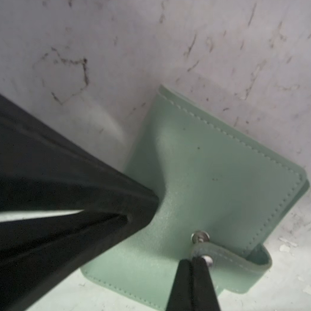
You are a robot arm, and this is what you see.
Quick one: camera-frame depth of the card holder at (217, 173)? The distance from the camera to the card holder at (217, 173) is 3.3 in.
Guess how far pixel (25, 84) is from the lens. The z-distance from the camera to pixel (25, 84) is 4.2 in.
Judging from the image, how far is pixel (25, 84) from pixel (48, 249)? The distance of pixel (25, 84) from pixel (48, 249) is about 2.9 in.
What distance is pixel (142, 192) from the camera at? The distance from the camera to pixel (142, 192) is 3.4 in.
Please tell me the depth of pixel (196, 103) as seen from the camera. From the viewpoint of this photo, pixel (196, 103) is 3.5 in away.
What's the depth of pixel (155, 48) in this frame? Pixel (155, 48) lies at roughly 3.4 in from the camera.
